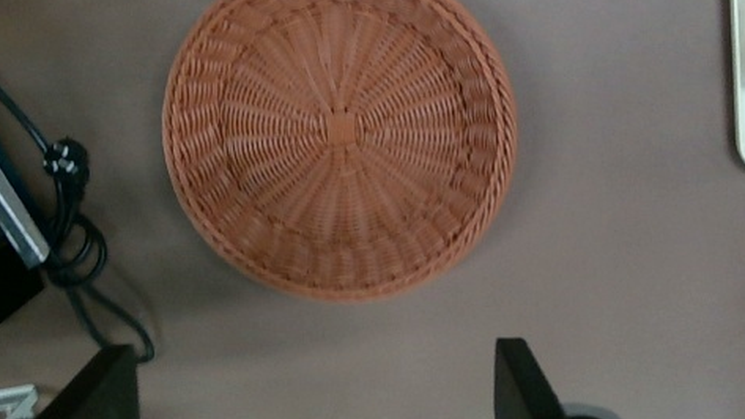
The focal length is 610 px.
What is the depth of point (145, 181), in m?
0.57
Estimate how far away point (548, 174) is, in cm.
57.4
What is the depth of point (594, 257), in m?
0.59
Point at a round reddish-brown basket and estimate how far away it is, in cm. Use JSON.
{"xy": [339, 117], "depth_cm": 54.9}
